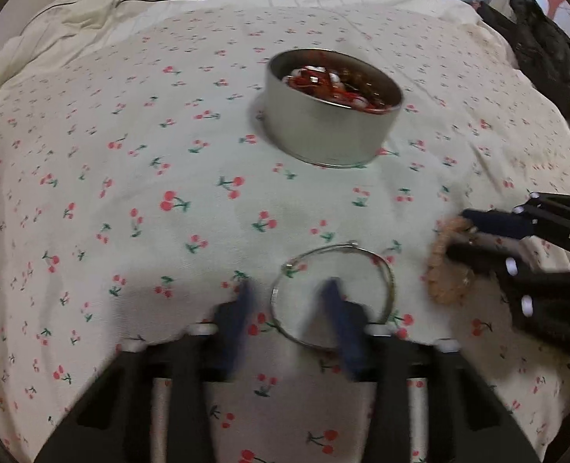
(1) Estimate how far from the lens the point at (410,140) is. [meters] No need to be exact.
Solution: 0.17 m
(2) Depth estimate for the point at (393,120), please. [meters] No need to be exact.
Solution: 0.14 m
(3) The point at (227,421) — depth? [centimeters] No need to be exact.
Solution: 9 cm
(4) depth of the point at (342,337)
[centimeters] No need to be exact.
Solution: 8 cm
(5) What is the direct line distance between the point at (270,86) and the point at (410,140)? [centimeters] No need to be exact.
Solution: 12 cm
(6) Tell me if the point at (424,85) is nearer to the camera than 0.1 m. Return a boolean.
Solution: False
